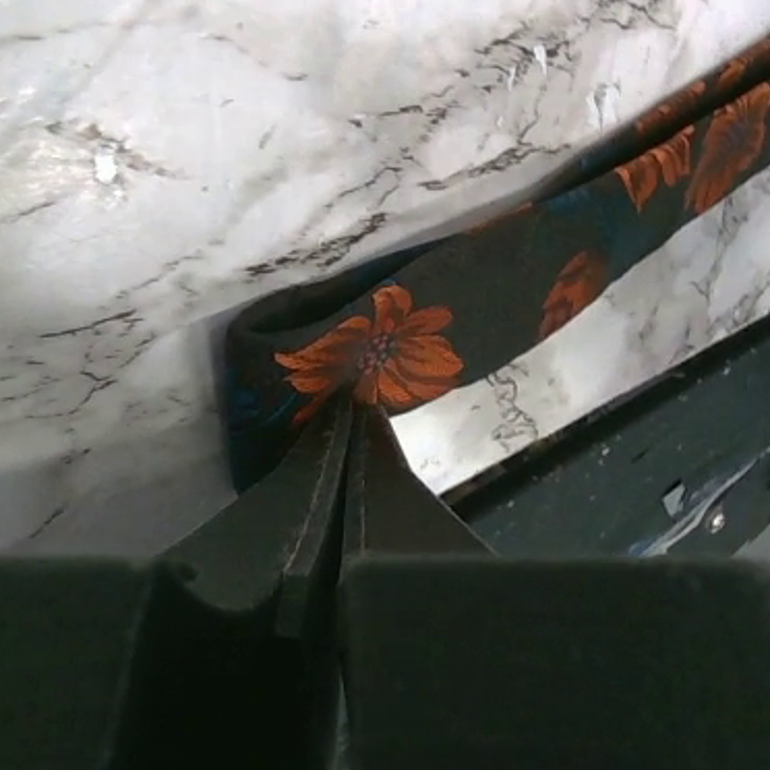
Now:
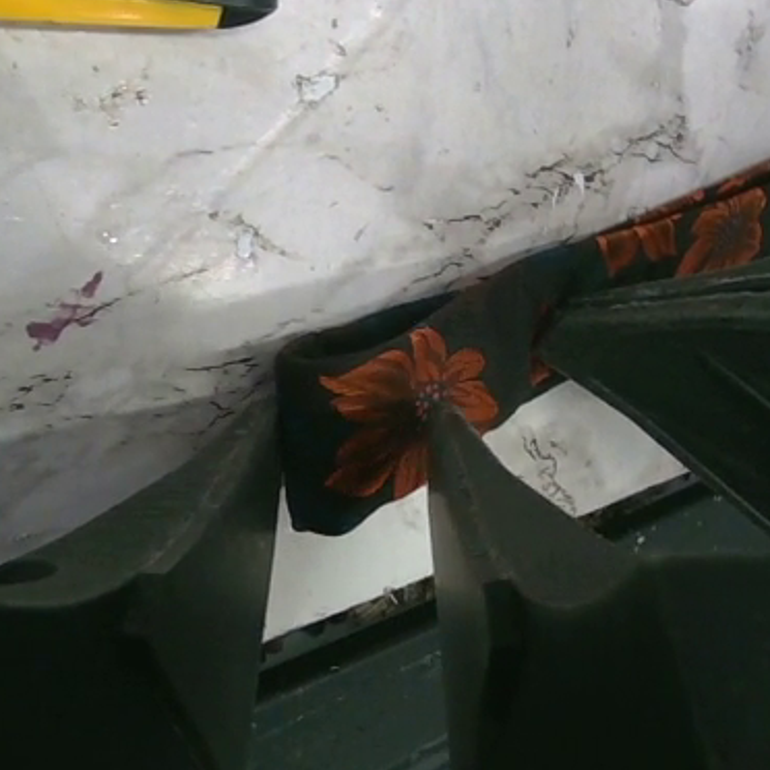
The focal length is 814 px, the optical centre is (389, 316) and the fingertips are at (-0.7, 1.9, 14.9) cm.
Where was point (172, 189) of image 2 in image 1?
out of view
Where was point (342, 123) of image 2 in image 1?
out of view
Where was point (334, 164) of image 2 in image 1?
[223, 47]
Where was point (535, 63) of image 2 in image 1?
out of view
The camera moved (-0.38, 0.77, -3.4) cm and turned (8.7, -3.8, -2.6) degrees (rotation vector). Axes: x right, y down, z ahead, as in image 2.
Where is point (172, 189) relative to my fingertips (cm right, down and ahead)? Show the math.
In image 1: out of view, so can't triangulate
Depth ≈ 13.2 cm
Right of the camera = (x - centre x) · depth / focal length = (172 - 389) · 13.2 / 814 = -3.5 cm
Down from the camera = (y - centre y) · depth / focal length = (189 - 316) · 13.2 / 814 = -2.1 cm
Offset = (right, down, depth) - fingertips = (-3.5, -2.1, 13.2) - (-0.7, 1.9, 14.9) = (-2.8, -4.0, -1.7) cm
Is that point where the fingertips would close? no
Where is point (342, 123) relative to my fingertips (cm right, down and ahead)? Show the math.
In image 1: out of view, so can't triangulate
Depth ≈ 15.1 cm
Right of the camera = (x - centre x) · depth / focal length = (342 - 389) · 15.1 / 814 = -0.9 cm
Down from the camera = (y - centre y) · depth / focal length = (123 - 316) · 15.1 / 814 = -3.6 cm
Offset = (right, down, depth) - fingertips = (-0.9, -3.6, 15.1) - (-0.7, 1.9, 14.9) = (-0.2, -5.5, 0.2) cm
Is that point where the fingertips would close? no
